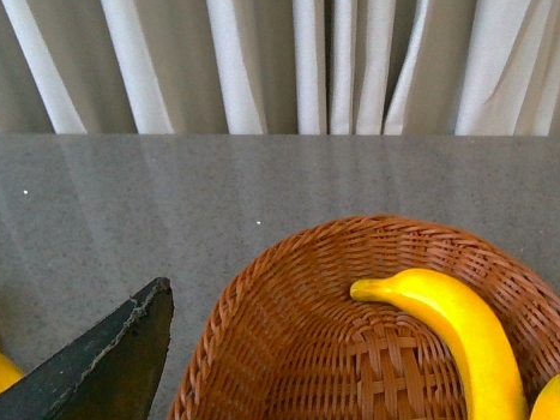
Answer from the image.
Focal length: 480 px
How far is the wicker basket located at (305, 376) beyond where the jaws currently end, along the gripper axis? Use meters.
around 0.149 meters
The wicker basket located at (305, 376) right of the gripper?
no
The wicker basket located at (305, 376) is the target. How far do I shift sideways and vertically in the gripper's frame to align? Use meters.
left: 0.027 meters, down: 0.216 meters
